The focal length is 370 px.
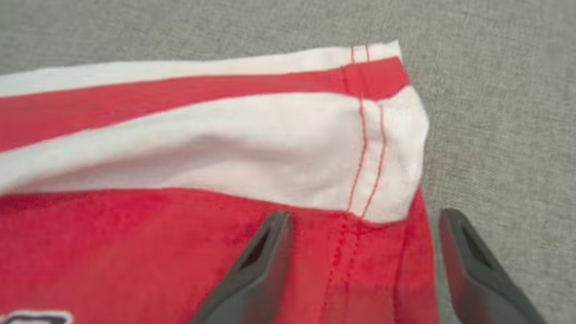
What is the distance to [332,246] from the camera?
0.104 metres

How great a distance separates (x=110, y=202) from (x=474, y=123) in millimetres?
118

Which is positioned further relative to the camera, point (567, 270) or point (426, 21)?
point (426, 21)

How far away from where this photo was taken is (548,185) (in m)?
0.105

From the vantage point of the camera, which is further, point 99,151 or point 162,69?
point 162,69

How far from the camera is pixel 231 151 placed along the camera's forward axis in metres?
0.107

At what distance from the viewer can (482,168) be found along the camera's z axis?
11.0cm

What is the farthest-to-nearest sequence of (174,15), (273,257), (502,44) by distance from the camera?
(174,15) → (502,44) → (273,257)

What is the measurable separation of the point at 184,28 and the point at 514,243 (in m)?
0.138

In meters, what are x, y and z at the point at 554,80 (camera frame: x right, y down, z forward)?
(0.097, -0.031, 0.121)

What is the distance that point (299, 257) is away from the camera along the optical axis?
0.103 m

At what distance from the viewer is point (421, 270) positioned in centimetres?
9.9

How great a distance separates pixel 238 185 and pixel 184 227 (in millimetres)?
20

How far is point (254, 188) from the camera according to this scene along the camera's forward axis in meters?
0.112

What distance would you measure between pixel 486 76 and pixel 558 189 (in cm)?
4.7

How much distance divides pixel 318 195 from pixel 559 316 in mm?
78

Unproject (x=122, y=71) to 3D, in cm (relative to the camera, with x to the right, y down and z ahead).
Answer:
(-5.7, -3.1, 14.0)

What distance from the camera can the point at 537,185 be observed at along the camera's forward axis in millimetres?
105

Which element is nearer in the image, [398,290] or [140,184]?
[398,290]

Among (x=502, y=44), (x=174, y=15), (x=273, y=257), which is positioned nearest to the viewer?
(x=273, y=257)

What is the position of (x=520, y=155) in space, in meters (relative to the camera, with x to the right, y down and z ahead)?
(0.076, -0.003, 0.110)

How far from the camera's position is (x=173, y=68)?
138mm

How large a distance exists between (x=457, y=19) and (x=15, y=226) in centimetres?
16.5
